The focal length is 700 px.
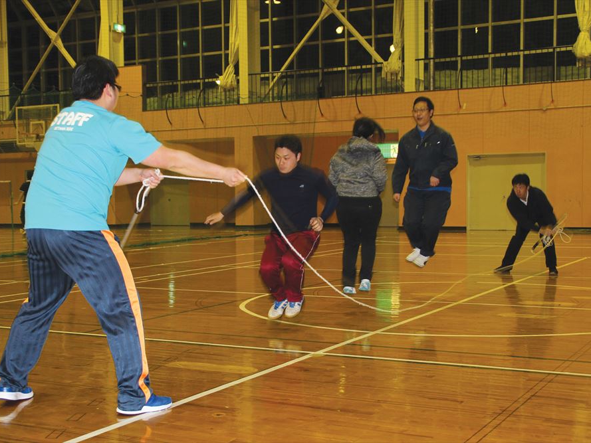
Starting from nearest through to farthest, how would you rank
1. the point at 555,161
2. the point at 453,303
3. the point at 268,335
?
the point at 268,335
the point at 453,303
the point at 555,161

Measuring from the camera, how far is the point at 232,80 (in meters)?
24.3

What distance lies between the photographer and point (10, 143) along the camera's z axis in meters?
27.1

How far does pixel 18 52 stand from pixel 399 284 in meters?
26.5

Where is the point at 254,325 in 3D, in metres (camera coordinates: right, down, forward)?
(-0.35, 0.88, 5.96)

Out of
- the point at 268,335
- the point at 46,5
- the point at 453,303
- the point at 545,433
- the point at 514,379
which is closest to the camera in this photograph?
the point at 545,433

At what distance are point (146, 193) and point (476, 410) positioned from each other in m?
2.05

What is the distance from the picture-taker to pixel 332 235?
2096cm

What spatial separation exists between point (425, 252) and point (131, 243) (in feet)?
37.6

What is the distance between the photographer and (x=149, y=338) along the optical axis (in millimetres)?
5414

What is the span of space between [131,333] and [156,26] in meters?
26.6

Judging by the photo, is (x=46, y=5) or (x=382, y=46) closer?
(x=382, y=46)

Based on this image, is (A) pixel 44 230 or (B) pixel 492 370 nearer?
(A) pixel 44 230

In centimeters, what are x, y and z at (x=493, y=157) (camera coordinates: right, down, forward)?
(601, -196, 2143)

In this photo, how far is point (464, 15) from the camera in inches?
909

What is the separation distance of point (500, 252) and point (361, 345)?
382 inches

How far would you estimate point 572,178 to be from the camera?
66.5 feet

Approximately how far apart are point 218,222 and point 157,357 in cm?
137

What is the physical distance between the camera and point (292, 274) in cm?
632

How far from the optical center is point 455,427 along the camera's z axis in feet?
10.3

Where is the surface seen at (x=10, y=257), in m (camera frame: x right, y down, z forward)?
(-5.73, 0.72, 14.12)

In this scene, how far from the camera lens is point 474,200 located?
2192 centimetres

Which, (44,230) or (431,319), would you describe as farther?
(431,319)
